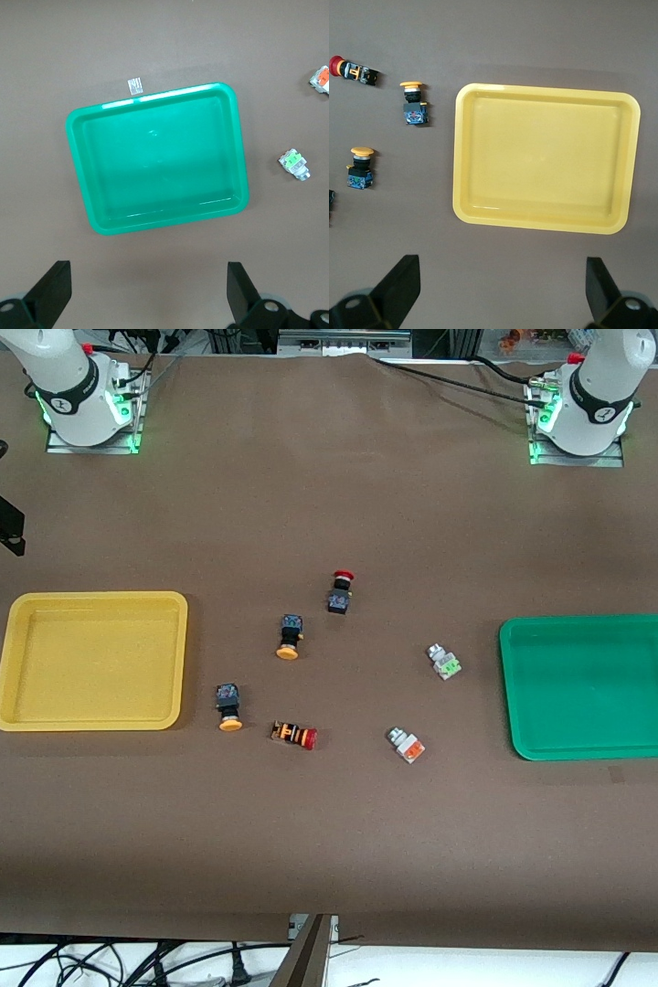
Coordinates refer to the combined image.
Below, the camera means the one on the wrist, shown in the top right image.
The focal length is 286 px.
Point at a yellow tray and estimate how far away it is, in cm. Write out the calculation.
Position in the image: (545, 92)
Edge pixels: (453, 152), (634, 165)
Size in pixels = √((634 - 453)² + (165 - 152)²) = 181 px
Real size ≈ 33.9 cm
Distance = focal length × real size / size in pixels = 286 × 33.9 / 181 = 53.6 cm
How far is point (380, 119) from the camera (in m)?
0.562
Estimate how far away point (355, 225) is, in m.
0.596
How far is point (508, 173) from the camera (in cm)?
56.3
